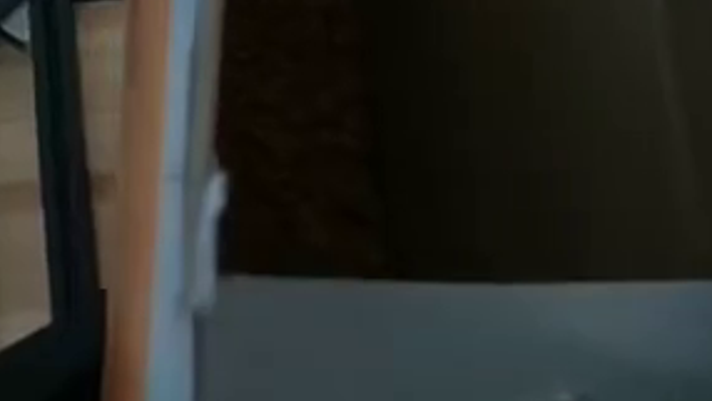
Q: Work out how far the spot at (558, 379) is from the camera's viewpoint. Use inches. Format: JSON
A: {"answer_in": 2.7}
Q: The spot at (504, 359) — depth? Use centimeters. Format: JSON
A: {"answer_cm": 6.7}
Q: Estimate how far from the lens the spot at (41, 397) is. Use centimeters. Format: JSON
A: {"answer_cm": 7.2}
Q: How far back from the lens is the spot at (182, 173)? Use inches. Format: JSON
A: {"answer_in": 2.6}
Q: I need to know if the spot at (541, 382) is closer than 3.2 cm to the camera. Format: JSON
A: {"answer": false}
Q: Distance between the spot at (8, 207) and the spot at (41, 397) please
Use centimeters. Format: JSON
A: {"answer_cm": 31.6}
